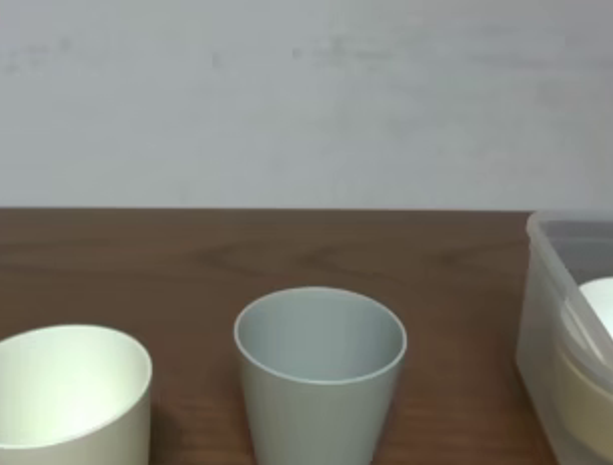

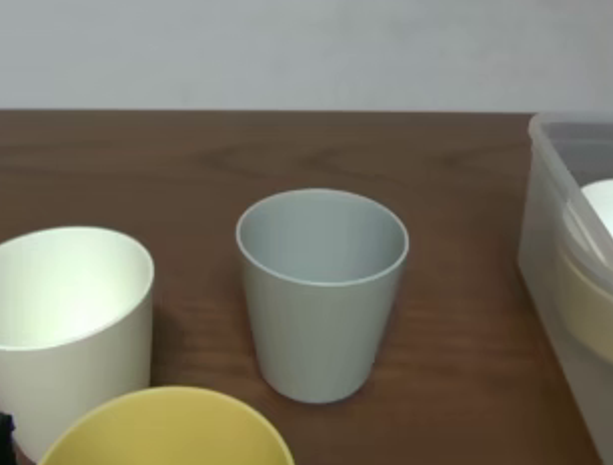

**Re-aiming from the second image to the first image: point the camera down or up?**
Up.

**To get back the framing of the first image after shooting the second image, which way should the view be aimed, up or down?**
Up.

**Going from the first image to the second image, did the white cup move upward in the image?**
Yes.

